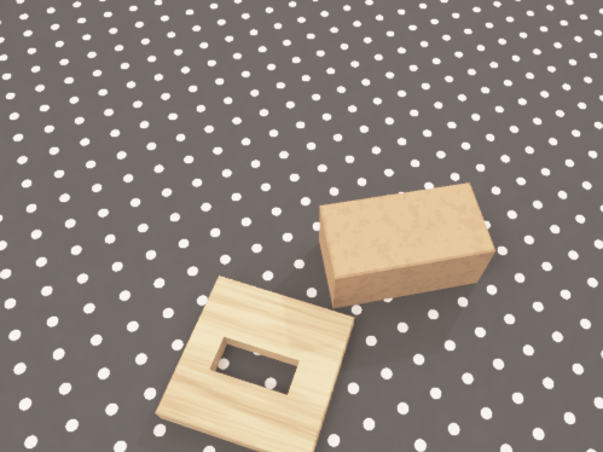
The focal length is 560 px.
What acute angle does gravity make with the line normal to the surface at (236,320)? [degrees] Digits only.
0
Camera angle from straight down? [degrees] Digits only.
29
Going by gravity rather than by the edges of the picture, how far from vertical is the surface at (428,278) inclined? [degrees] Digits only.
0
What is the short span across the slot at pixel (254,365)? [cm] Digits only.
1.4
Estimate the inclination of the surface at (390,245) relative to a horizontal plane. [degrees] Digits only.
0
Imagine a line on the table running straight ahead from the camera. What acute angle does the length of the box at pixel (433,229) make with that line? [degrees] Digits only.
83
